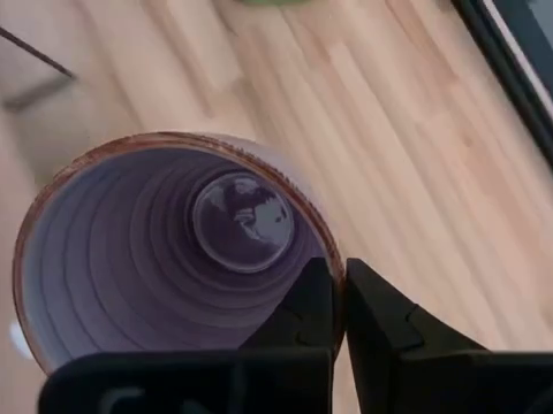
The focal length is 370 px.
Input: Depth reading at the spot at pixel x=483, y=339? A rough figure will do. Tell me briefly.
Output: Estimated at 38 centimetres.
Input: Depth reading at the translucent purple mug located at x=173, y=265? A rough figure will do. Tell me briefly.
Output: Estimated at 15 centimetres.
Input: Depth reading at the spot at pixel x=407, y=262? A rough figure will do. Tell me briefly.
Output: Estimated at 40 centimetres.
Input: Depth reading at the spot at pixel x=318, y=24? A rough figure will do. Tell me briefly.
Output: Estimated at 43 centimetres.
